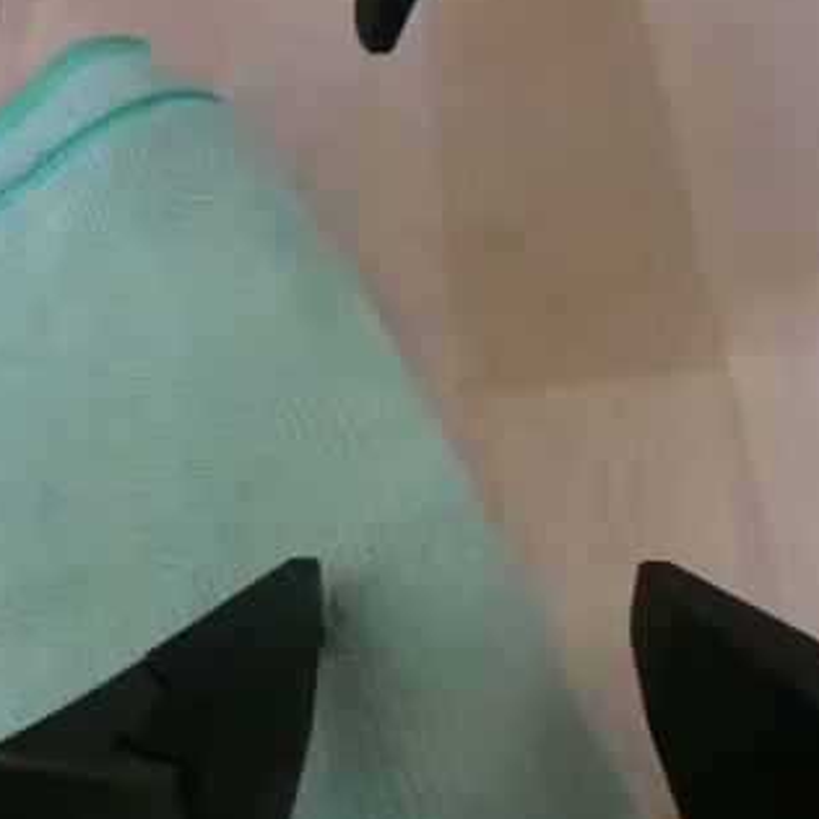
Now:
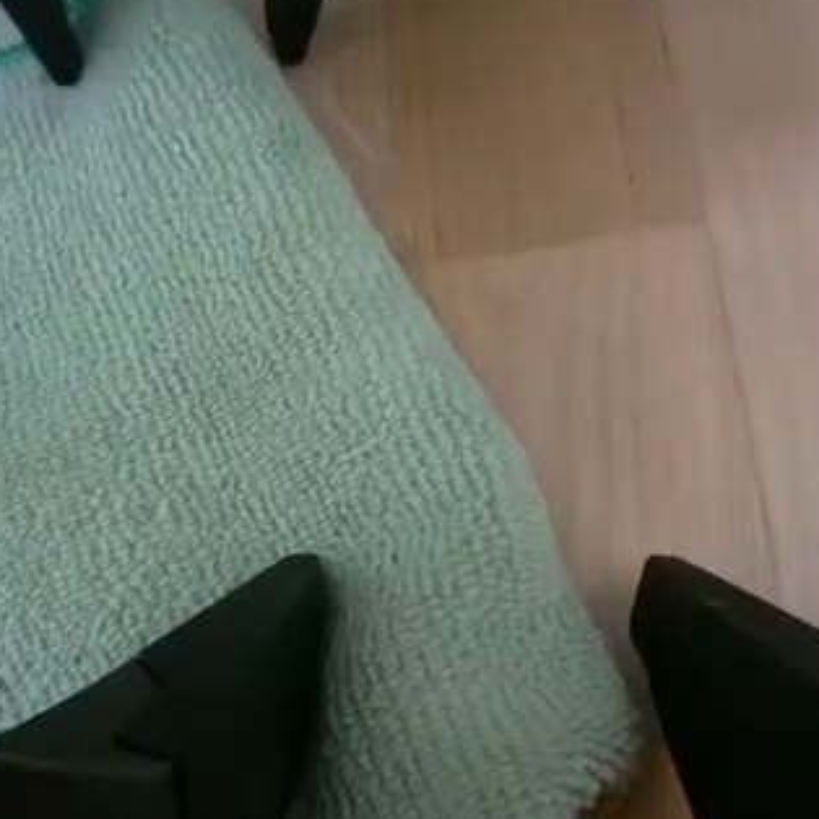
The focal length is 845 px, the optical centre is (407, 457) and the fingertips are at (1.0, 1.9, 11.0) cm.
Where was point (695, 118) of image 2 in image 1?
[709, 268]
